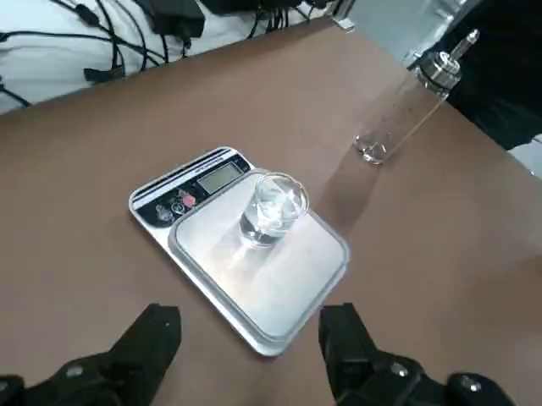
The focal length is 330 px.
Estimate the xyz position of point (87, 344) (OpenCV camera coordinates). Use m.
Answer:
(-0.145, 0.108, 0.253)

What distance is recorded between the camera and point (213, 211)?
0.328 m

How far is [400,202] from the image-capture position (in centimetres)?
49.6

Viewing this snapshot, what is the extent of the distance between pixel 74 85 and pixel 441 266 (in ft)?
1.736

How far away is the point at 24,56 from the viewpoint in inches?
15.01

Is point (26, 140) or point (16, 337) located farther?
point (26, 140)

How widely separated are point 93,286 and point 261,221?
0.504ft

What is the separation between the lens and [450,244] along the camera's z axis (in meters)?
0.486

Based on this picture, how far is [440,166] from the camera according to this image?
23.54 inches

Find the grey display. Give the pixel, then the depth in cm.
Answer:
(220, 177), 36.9 cm

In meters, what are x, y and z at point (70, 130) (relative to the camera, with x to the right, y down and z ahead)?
(-0.219, -0.082, 0.350)

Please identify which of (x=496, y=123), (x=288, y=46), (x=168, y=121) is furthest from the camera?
(x=496, y=123)

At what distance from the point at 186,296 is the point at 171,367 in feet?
0.199

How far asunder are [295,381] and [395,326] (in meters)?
0.140

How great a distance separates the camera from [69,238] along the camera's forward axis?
0.952 ft

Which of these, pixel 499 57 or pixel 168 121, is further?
pixel 499 57

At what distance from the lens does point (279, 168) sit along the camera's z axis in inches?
17.24

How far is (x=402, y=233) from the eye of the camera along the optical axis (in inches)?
18.10

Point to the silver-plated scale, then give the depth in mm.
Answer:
(262, 254), 320 mm

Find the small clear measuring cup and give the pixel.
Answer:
(273,208)
